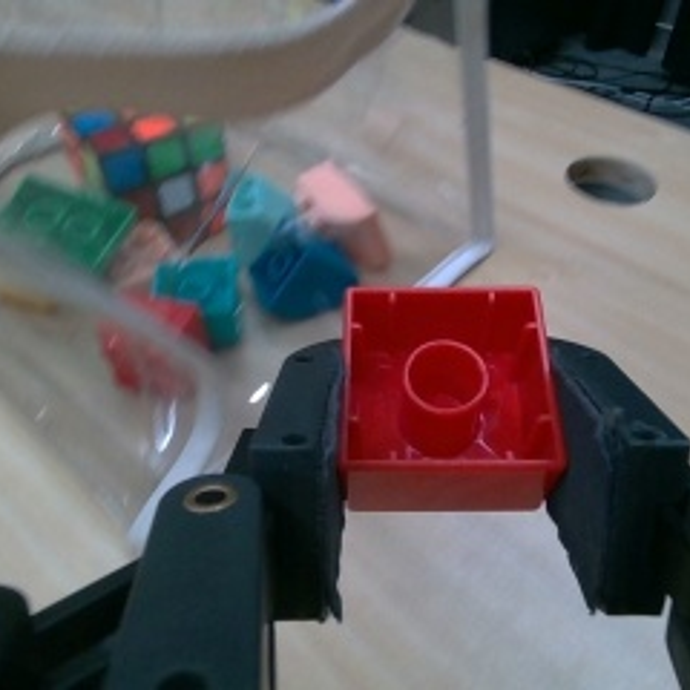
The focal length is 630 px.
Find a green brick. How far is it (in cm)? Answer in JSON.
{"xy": [61, 222], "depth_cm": 24.2}
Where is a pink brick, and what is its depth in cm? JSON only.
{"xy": [343, 208], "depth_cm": 27.2}
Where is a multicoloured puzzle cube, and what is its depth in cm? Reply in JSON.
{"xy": [148, 153], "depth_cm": 25.8}
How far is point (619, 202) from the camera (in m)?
0.339
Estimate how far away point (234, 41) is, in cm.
11.0
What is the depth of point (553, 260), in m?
0.300
